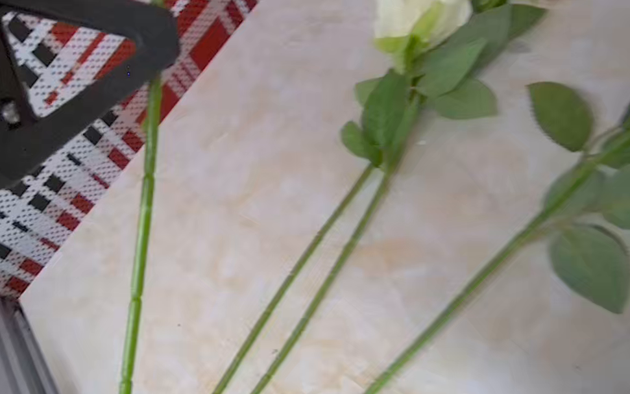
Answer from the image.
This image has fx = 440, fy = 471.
(1) Pixel (30, 252) is less than 1000 mm from camera, true?
[A] No
[B] Yes
Solution: [B] Yes
(2) ok so pixel (301, 228) and pixel (55, 58), which one is further away from the camera in this shot
[A] pixel (301, 228)
[B] pixel (55, 58)
Solution: [B] pixel (55, 58)
(3) Let me know the depth of pixel (336, 96).
[A] 902 mm
[B] 461 mm
Solution: [B] 461 mm
(4) Distance of pixel (301, 228) relative to pixel (30, 252)?
[A] 804 mm
[B] 1576 mm
[C] 410 mm
Solution: [C] 410 mm
